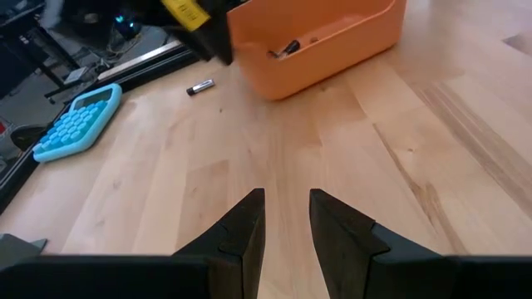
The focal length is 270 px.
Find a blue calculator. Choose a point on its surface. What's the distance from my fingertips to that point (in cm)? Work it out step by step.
Where the fingertips would meet: pixel (293, 199), depth: about 11.0 cm
Blue calculator: pixel (71, 137), depth: about 39.0 cm
Forward = object depth - fingertip depth = 39.0 - 11.0 = 28.0 cm
Right of the fingertips: about -29.9 cm
Down from the fingertips: about -4.1 cm
Total distance = sqrt(forward^2 + right^2 + down^2) = sqrt(28.0^2 + (-29.9)^2 + (-4.1)^2) = 41.2 cm
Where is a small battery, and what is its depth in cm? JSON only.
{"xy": [208, 84], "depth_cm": 39.7}
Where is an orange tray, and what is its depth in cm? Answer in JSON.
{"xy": [353, 26], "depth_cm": 26.8}
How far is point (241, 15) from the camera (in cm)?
35.3
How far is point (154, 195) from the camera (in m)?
0.278
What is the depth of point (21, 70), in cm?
390.5
